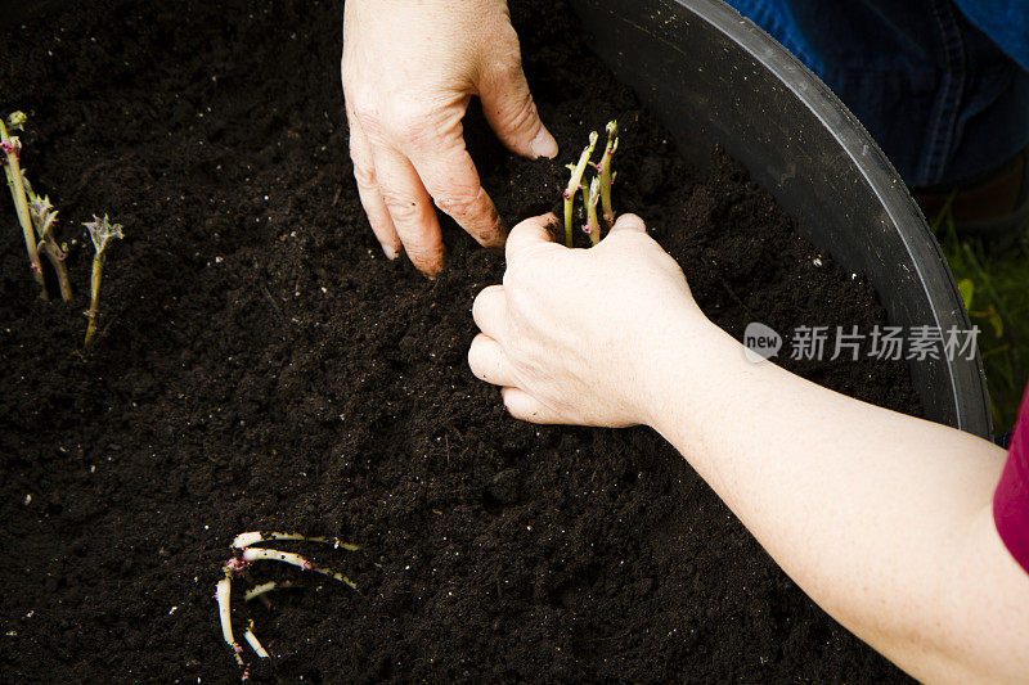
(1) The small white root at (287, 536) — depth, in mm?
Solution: The depth is 507 mm.
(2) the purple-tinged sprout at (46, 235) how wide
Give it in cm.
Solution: Maybe 0.8 cm.
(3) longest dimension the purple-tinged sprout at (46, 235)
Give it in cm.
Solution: Around 7.5 cm, longest side.
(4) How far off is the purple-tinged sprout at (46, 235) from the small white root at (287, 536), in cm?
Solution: Around 22.1 cm.
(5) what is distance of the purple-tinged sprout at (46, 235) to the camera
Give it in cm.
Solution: Looks like 56.8 cm.
